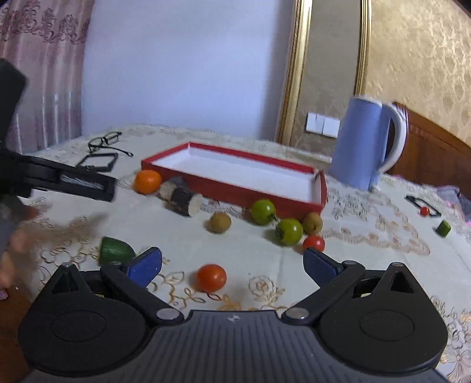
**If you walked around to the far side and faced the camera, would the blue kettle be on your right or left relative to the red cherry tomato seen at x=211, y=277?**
left

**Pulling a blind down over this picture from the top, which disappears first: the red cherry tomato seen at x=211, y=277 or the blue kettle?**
the blue kettle

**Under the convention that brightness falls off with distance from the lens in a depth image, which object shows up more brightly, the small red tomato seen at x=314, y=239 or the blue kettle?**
the small red tomato

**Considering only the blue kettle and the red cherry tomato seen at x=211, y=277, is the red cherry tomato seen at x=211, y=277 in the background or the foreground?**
the foreground

